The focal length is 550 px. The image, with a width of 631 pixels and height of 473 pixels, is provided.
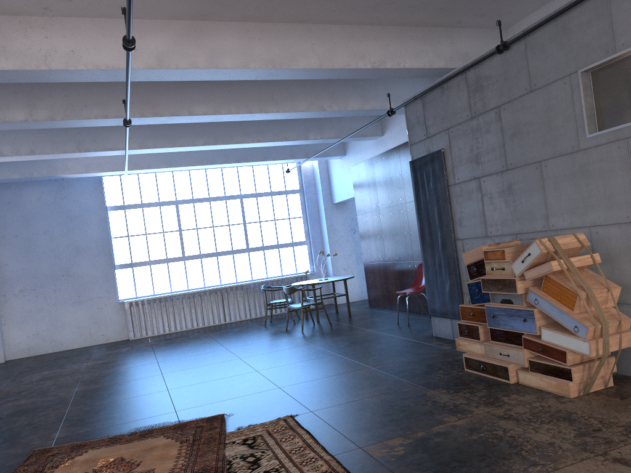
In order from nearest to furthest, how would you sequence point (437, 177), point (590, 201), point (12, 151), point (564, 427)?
point (564, 427)
point (590, 201)
point (437, 177)
point (12, 151)

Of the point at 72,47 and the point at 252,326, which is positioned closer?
the point at 72,47

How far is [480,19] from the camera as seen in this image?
6.65 metres

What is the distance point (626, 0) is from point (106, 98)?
591 cm

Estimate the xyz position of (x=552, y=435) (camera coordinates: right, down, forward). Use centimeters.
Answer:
(144, 127, 369)

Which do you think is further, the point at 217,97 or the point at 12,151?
the point at 12,151

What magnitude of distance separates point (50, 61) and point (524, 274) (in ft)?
15.7

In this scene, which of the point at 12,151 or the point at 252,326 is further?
the point at 252,326

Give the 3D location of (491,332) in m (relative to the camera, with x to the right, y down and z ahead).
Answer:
(1.50, 0.83, 5.37)

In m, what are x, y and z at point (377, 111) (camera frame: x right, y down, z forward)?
(0.60, -2.15, 8.54)

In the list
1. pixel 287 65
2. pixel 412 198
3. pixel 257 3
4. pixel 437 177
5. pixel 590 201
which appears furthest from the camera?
pixel 412 198

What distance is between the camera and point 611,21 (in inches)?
177

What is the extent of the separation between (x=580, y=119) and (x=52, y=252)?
35.3ft

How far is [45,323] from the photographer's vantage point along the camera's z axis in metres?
11.6

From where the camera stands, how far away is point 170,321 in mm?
12259

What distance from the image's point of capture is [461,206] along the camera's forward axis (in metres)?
6.77

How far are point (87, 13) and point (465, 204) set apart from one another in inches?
179

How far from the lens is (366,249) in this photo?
12.0 m

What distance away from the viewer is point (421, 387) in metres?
5.27

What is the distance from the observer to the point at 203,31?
18.6 ft

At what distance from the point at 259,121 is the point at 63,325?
6.25 meters

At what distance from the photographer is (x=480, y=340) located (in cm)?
558

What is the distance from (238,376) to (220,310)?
19.8 ft
